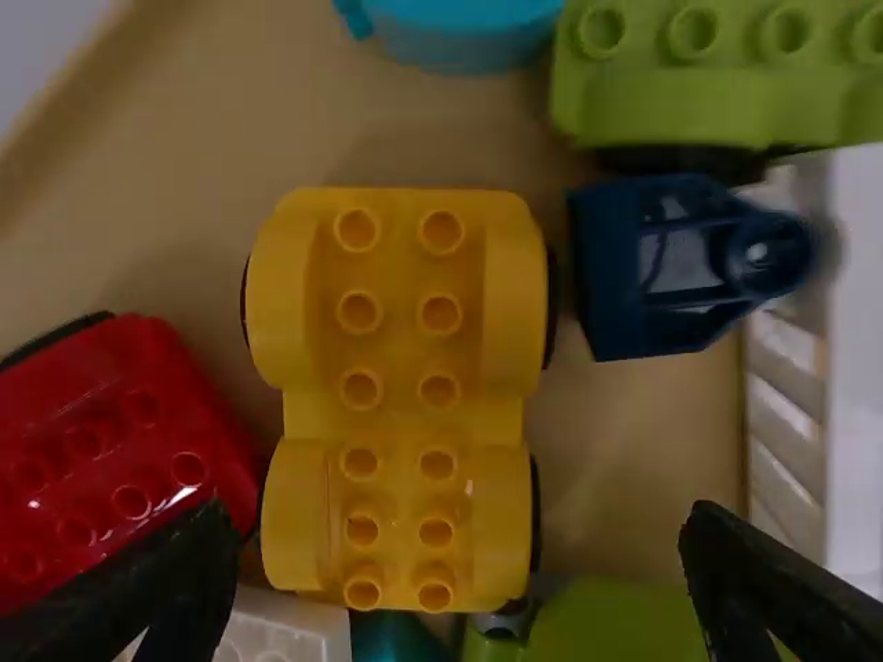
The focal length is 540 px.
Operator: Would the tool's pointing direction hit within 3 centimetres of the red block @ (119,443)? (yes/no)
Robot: no
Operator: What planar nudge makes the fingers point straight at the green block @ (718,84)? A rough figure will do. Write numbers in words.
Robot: right: five centimetres / up: seven centimetres
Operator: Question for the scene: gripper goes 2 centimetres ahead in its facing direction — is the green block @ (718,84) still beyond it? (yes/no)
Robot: yes
